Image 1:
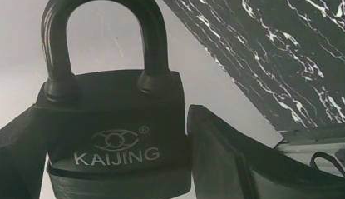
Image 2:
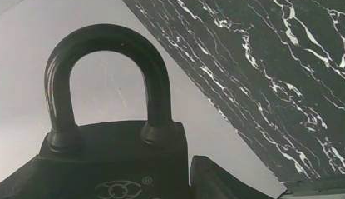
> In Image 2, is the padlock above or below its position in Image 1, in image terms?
Below.
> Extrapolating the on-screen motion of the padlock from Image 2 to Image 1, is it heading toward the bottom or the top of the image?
The top.
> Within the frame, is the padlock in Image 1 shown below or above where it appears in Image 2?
Above.
